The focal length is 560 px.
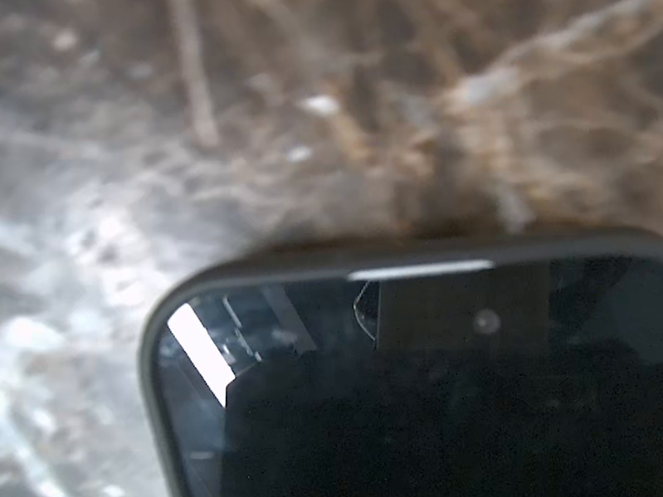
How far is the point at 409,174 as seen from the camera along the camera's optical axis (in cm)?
7.7

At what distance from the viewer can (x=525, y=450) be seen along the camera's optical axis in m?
0.075

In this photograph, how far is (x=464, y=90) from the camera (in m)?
0.074

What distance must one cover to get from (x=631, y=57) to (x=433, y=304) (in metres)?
0.040

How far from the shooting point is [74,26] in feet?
0.275

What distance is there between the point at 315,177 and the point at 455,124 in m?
0.020

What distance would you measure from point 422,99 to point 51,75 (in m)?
0.047

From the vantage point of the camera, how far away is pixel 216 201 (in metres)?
0.083

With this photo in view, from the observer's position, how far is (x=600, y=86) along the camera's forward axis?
70 millimetres

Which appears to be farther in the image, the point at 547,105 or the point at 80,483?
the point at 80,483

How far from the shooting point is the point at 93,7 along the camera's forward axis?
83 mm

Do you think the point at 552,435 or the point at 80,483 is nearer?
the point at 552,435

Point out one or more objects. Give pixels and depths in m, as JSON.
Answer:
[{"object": "phone", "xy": [431, 445], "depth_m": 0.078}]

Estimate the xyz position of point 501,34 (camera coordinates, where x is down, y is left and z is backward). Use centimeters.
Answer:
(-2.5, -2.2, -7.2)

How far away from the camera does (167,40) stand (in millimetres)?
82

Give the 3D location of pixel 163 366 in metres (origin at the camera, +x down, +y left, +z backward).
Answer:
(0.016, 0.023, -0.087)
